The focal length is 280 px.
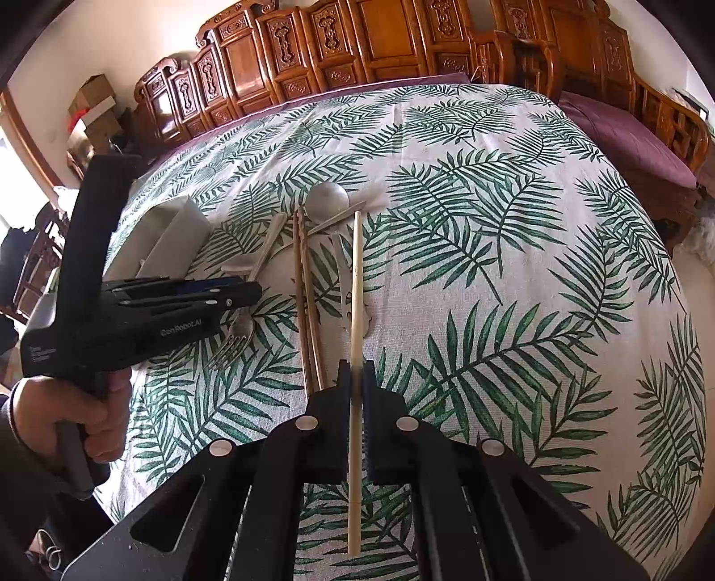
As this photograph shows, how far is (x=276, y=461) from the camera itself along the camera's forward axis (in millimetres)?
62

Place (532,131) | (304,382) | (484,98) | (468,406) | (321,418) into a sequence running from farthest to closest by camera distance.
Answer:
(484,98)
(532,131)
(304,382)
(468,406)
(321,418)

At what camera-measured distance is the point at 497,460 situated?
61mm

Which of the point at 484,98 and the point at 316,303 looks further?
the point at 484,98

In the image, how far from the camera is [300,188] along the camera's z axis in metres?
0.294

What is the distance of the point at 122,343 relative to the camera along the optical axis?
0.089 m

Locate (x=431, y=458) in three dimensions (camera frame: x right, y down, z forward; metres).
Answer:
(0.021, 0.043, 0.065)

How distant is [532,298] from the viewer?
16.1cm

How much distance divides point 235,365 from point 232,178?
1.055 ft

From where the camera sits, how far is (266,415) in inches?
6.46

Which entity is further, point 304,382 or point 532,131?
point 532,131

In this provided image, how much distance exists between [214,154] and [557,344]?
670mm

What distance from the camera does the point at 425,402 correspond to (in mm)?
146

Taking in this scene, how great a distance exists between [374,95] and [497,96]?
0.247m

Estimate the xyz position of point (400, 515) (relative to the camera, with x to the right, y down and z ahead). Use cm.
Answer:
(2.4, 11.5, 11.4)

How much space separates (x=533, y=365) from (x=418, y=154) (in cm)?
25.5

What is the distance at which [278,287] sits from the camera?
22.0cm
